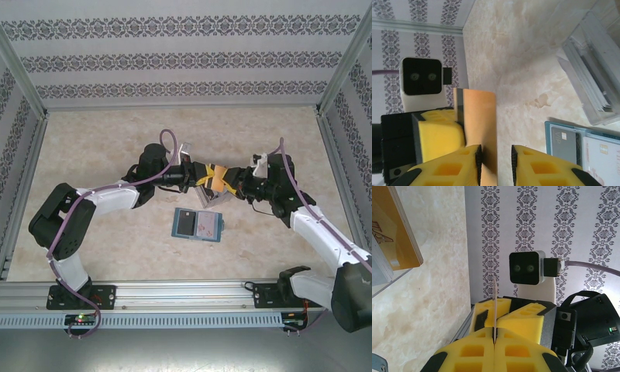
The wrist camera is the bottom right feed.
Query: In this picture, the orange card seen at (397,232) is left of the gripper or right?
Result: left
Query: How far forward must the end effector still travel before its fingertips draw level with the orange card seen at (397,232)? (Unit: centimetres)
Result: about 9.2 cm
